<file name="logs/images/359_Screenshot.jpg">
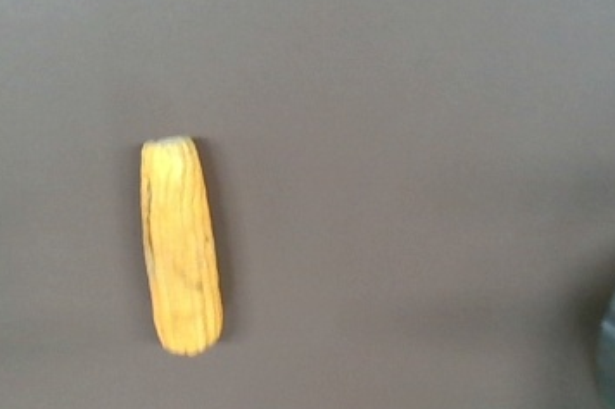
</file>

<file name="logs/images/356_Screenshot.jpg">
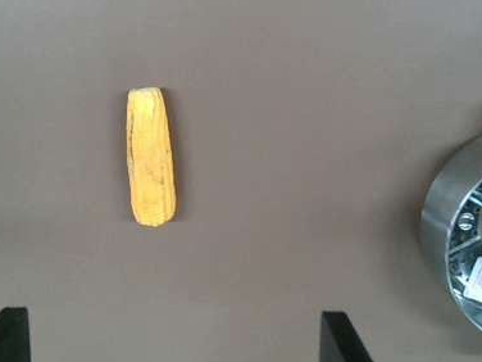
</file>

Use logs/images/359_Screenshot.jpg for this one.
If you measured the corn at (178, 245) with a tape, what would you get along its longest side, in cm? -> Approximately 15.4cm.
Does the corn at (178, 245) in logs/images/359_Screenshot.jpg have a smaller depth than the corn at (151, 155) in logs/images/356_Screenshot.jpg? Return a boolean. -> True
